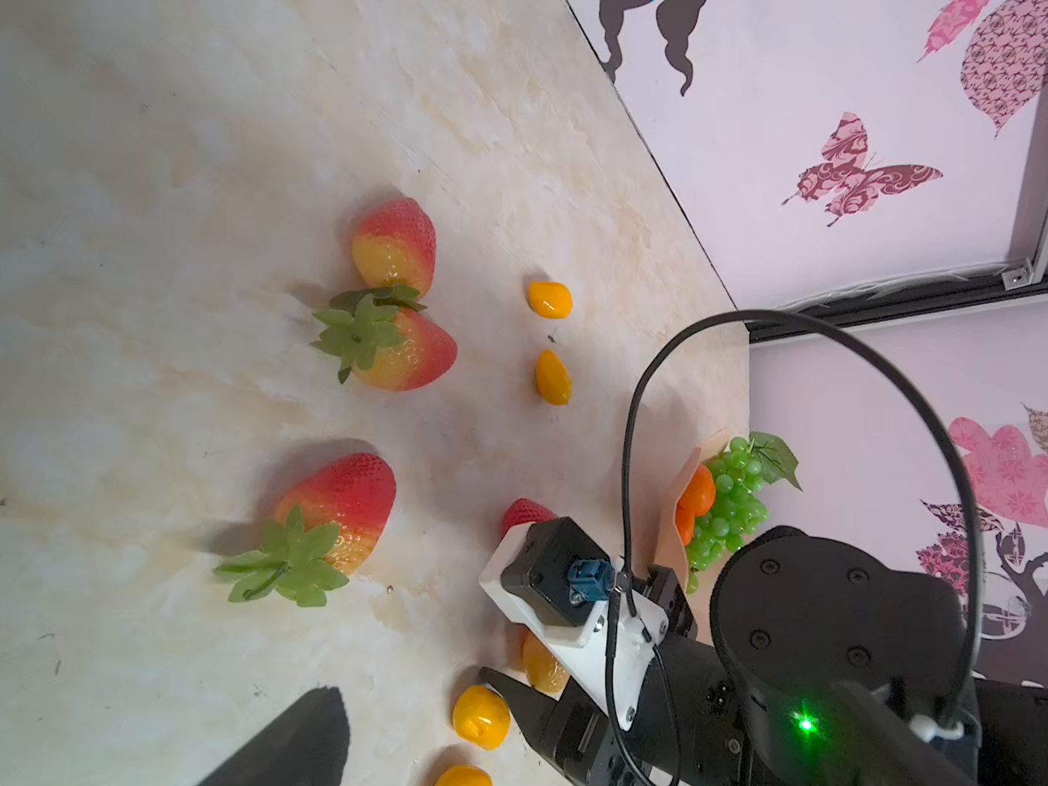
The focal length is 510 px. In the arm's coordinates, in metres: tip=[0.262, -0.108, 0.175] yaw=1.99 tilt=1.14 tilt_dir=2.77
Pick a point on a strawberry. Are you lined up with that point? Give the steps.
Strawberry: at (328, 518)
Spot straight below the gripper: (202, 643)
Error right in the image: about 0.024 m
Error up in the image: about 0.041 m
Image right, in the arm's axes = (cos(yaw), sin(yaw)) = (cos(1.99), sin(1.99)) = (-0.407, 0.913)
Image up, in the arm's axes = (-sin(yaw), cos(yaw)) = (-0.913, -0.407)
Move = error right * image right + error up * image up = 0.024 * (-0.407, 0.913) + 0.041 * (-0.913, -0.407) = (-0.047, 0.005) m
Target = tip + move = (0.262, -0.108) + (-0.047, 0.005) = (0.215, -0.103) m
Distance to move = sqrt((-0.047)^2 + 0.005^2) = 0.047 m
Lined up (within 0.02 m)? 0.047 >= 0.02, so no
